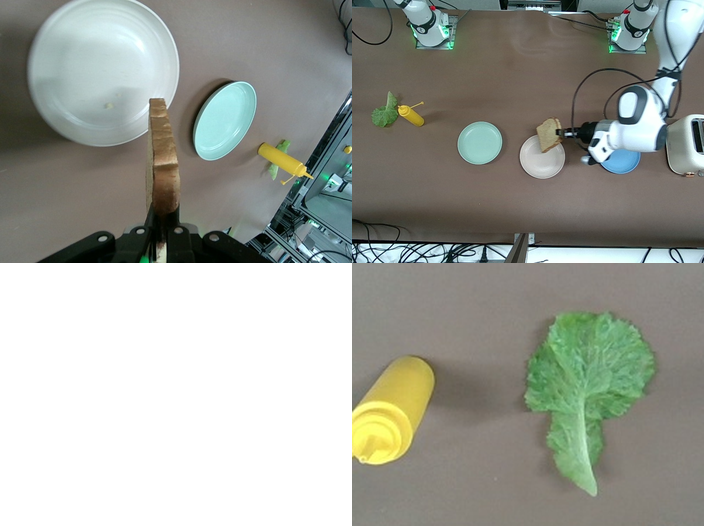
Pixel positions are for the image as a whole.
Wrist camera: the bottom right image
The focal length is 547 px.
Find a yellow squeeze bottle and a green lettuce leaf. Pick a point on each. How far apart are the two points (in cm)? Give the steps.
Yellow squeeze bottle: at (393, 409), depth ~ 38.2 cm
Green lettuce leaf: at (586, 377), depth ~ 50.7 cm
Offset across the image ~ 14.9 cm
Depth offset = 50.7 - 38.2 = 12.5 cm
Straight-line distance = sqrt(offset across the image**2 + depth offset**2) = sqrt(14.9**2 + 12.5**2) = 19.4 cm
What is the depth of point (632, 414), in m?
0.539
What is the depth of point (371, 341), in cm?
51.6
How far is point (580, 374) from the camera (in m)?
0.504
